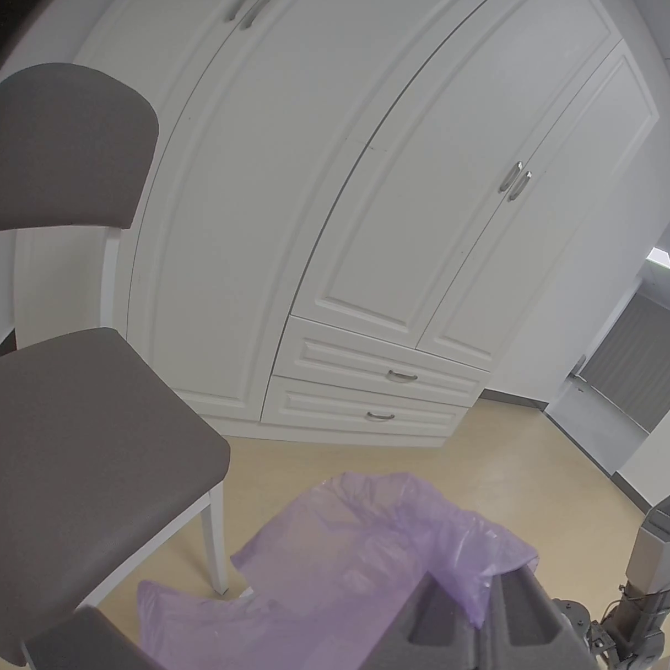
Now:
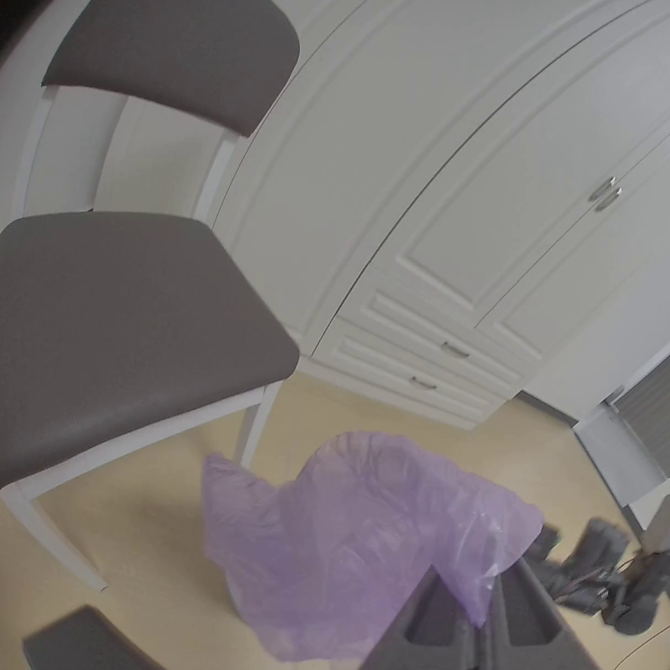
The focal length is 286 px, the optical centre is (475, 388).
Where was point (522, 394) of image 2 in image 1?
[484, 394]
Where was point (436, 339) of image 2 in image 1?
[380, 369]
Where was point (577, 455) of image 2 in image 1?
[555, 437]
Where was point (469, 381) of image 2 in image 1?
[425, 400]
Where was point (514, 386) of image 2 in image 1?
[472, 393]
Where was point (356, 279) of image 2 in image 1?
[281, 333]
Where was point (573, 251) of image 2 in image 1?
[495, 247]
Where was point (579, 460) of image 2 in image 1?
[558, 441]
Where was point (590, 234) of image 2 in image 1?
[509, 226]
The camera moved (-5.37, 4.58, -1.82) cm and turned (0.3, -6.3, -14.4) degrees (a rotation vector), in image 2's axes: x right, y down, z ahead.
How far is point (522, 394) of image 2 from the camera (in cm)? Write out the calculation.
Same point in image 1: (484, 394)
Lens distortion: small
Without the rotation = (484, 394) rotated by (-0.3, 6.3, 14.4) degrees = (513, 402)
Parallax in x = 513 - 522 = -9 px, too small to triangulate
Depth by eye: about 218.9 cm
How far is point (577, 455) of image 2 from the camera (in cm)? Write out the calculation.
Same point in image 1: (555, 437)
Lens distortion: small
Without the rotation = (555, 437) rotated by (-0.3, 6.3, 14.4) degrees = (574, 463)
Parallax in y = 463 - 455 = 8 px, too small to triangulate
Depth by eye: about 230.9 cm
